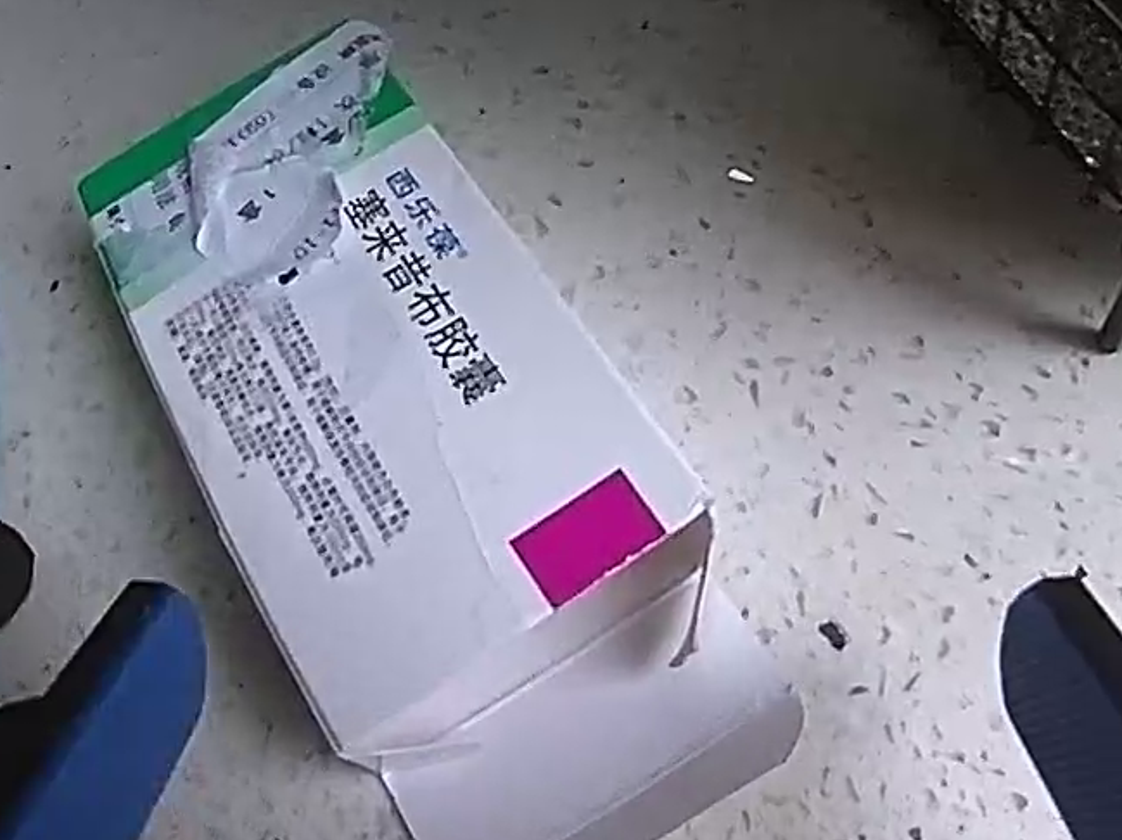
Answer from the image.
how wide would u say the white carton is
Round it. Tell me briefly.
Something like 6 cm.
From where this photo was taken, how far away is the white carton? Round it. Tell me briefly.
Approximately 13 cm.
